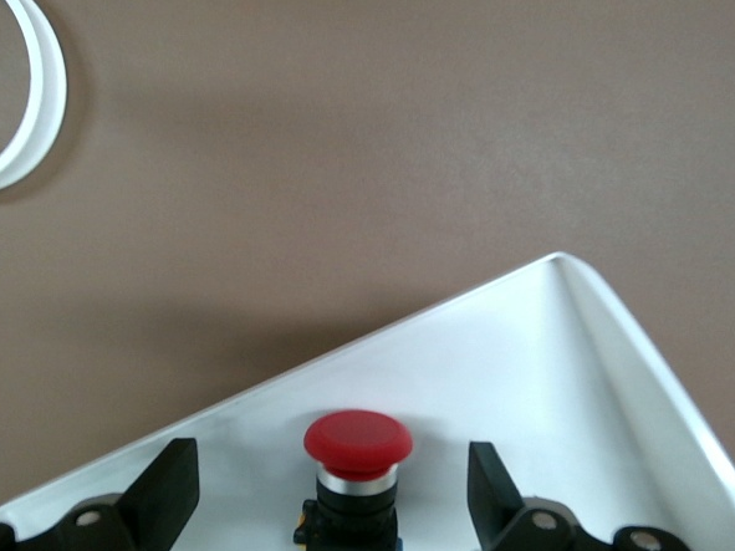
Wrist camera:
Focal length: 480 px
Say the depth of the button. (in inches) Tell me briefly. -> The camera is separated from the button by 6.5 in.
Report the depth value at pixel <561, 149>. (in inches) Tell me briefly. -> In this image, the depth of pixel <561, 149> is roughly 12.7 in.
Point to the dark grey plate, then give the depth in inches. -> This photo doesn't show any dark grey plate.
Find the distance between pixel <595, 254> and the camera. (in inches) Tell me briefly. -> Along the camera's viewing axis, pixel <595, 254> is 12.9 in out.
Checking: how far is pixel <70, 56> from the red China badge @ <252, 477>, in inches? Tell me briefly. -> I can't find the red China badge in this picture.
